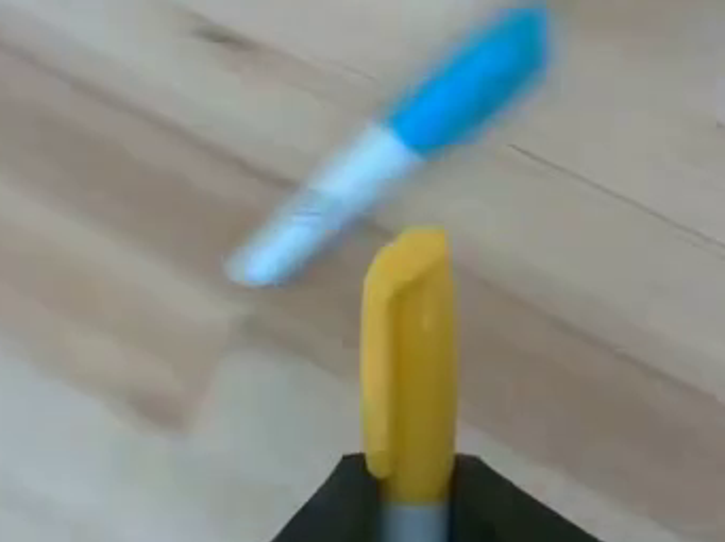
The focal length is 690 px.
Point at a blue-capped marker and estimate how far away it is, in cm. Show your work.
Pixel: (492, 71)
Opposite edges: (243, 282), (547, 23)
Span in the image = √((547 - 243)² + (282 - 23)²) = 399 px
Physical span ≈ 8.9 cm
Distance = focal length × physical span / span in the image = 690 × 8.9 / 399 = 15.4 cm
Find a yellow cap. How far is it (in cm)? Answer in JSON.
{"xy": [411, 290], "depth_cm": 9.0}
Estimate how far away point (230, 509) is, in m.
0.198
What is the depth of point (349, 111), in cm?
16.1
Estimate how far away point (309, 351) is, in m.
0.179
